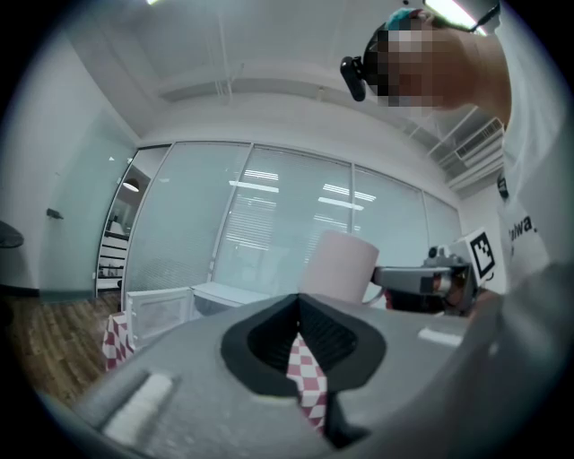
depth excess of point (391, 137) over point (298, 203): 0.34m
point (336, 261) distance from viewpoint: 0.14m
depth to point (394, 227): 1.24m
camera-to-point (334, 199) distance: 1.27m
deeper of point (393, 144) and point (381, 209): point (393, 144)
